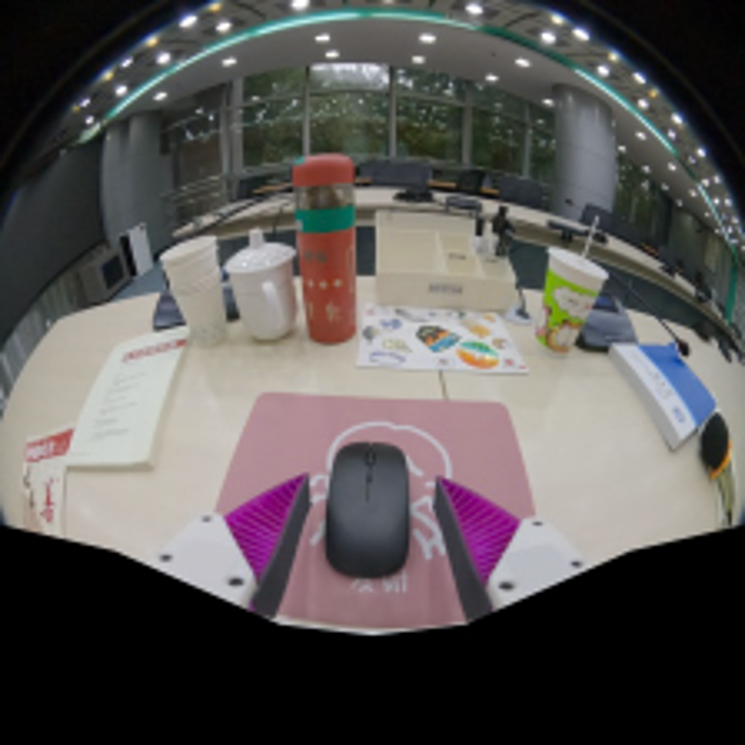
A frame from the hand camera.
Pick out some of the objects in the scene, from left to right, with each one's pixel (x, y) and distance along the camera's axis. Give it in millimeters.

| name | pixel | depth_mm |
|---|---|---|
| white paper cup | [194, 247] | 282 |
| white paper cup | [204, 314] | 330 |
| white paper cup | [204, 264] | 291 |
| white paper cup | [211, 277] | 309 |
| white lidded mug | [261, 277] | 294 |
| red thermos bottle | [324, 201] | 251 |
| black computer mouse | [367, 523] | 170 |
| sticker sheet | [407, 337] | 373 |
| beige storage box | [420, 257] | 427 |
| pink mouse pad | [470, 444] | 248 |
| green drink cup | [573, 284] | 273 |

